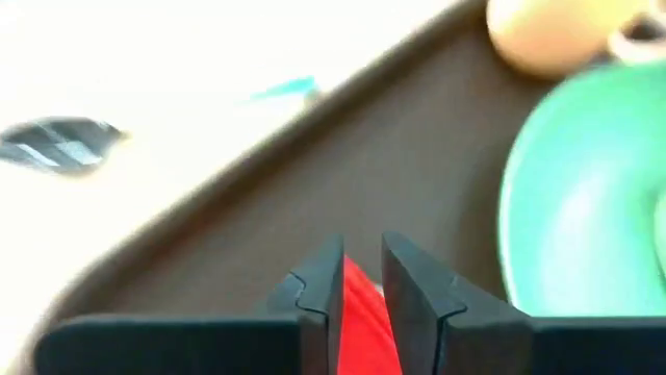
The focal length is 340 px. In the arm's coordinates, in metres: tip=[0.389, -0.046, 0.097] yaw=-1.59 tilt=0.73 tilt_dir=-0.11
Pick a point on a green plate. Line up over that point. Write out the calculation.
Green plate: at (584, 185)
Spot straight below the gripper: (339, 282)
Error right in the image ≈ 0.159 m
Error up in the image ≈ 0.060 m
Image right, in the arm's axes = (cos(yaw), sin(yaw)) = (cos(-1.59), sin(-1.59)) = (-0.019, -1.000)
Image up, in the arm's axes = (-sin(yaw), cos(yaw)) = (1.000, -0.019)
Move = error right * image right + error up * image up = 0.159 * (-0.019, -1.000) + 0.060 * (1.000, -0.019) = (0.057, -0.160) m
Goal = tip + move = (0.389, -0.046) + (0.057, -0.160) = (0.446, -0.206) m
Distance to move = sqrt(0.057^2 + (-0.160)^2) = 0.170 m
Already lined up (within 0.02 m)? 0.170 >= 0.02, so no
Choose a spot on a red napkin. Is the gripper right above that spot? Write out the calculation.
Red napkin: at (368, 354)
Spot straight below the gripper: (339, 282)
Error right in the image ≈ 0.015 m
Error up in the image ≈ -0.039 m
Image right, in the arm's axes = (cos(yaw), sin(yaw)) = (cos(-1.59), sin(-1.59)) = (-0.019, -1.000)
Image up, in the arm's axes = (-sin(yaw), cos(yaw)) = (1.000, -0.019)
Move = error right * image right + error up * image up = 0.015 * (-0.019, -1.000) + (-0.039) * (1.000, -0.019) = (-0.039, -0.014) m
Goal = tip + move = (0.389, -0.046) + (-0.039, -0.014) = (0.350, -0.060) m
Distance to move = sqrt((-0.039)^2 + (-0.014)^2) = 0.041 m
Lined up (within 0.02 m)? 0.041 >= 0.02, so no
